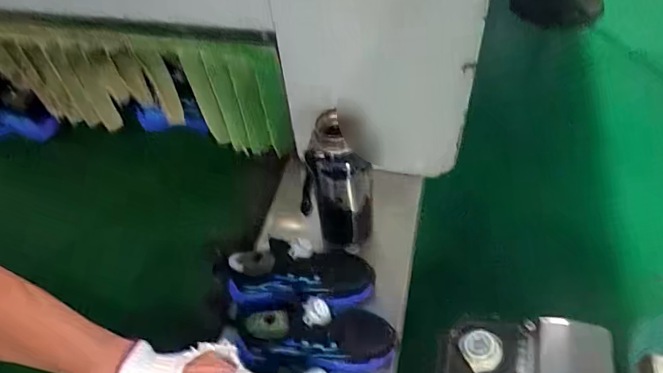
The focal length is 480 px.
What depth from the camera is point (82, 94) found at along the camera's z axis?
0.856m

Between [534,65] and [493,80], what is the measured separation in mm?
170

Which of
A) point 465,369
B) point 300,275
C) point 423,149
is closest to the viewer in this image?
point 465,369

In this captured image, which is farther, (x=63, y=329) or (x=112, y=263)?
(x=112, y=263)

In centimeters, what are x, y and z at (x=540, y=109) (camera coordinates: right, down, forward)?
(74.1, -27.1, 168.8)

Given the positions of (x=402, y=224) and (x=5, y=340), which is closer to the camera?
(x=5, y=340)

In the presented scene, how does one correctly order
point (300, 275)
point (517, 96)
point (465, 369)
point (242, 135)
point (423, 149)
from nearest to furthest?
1. point (465, 369)
2. point (300, 275)
3. point (423, 149)
4. point (242, 135)
5. point (517, 96)

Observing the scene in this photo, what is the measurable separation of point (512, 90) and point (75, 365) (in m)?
1.526

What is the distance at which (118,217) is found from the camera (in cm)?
107.3

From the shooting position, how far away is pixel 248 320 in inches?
22.83

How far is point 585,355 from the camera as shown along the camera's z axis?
1.459 feet

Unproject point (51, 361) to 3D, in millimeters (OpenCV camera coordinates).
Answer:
(-250, 156, 424)

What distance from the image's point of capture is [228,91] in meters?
0.780

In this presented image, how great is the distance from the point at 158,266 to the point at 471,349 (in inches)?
32.52

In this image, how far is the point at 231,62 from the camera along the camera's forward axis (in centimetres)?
73.0

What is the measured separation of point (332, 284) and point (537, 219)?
4.384 feet

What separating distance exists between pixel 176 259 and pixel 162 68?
482mm

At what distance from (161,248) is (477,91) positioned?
1073mm

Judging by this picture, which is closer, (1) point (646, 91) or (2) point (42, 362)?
(2) point (42, 362)

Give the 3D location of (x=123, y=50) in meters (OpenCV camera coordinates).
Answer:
(-0.328, -0.215, 0.751)

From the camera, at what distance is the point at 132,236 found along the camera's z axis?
1.084 metres

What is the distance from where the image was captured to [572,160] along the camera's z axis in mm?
1761

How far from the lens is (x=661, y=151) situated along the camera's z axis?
67.62 inches
